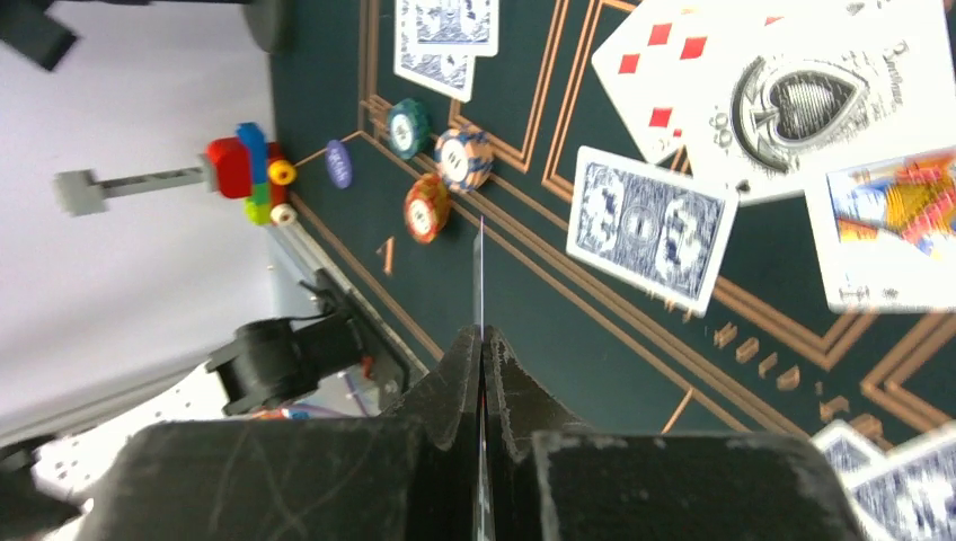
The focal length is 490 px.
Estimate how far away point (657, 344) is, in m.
0.263
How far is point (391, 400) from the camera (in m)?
0.545
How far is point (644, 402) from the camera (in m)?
0.283
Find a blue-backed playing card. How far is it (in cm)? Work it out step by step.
Pixel: (652, 216)
Opposite edges: (628, 282), (660, 169)
Size in the image = sqrt((660 - 628)**2 + (282 - 169)**2) = 117 px
Physical size ~ 6.3 cm
Depth = focal length * physical size / size in the image = 490 * 6.3 / 117 = 26.4 cm
